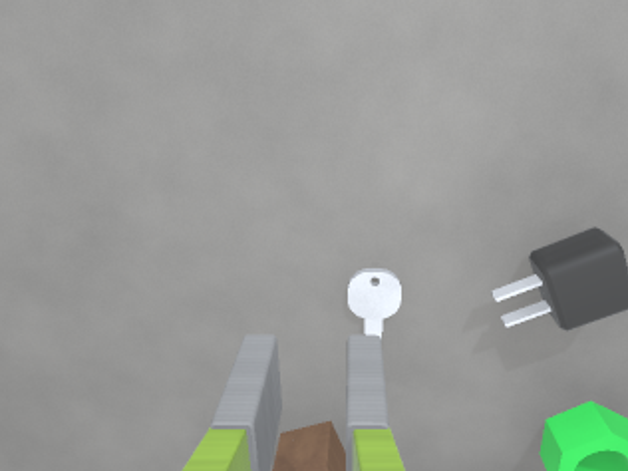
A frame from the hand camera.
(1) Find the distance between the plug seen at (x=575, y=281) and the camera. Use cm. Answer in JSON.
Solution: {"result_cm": 15.7}
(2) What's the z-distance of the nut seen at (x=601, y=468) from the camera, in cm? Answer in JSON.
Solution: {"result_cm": 20.3}
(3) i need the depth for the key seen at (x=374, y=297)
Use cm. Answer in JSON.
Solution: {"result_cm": 18.8}
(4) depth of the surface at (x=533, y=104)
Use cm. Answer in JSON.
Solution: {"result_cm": 15.8}
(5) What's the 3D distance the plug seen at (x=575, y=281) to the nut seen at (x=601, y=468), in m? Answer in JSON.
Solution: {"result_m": 0.113}
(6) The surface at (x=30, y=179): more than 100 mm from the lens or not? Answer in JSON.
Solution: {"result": true}
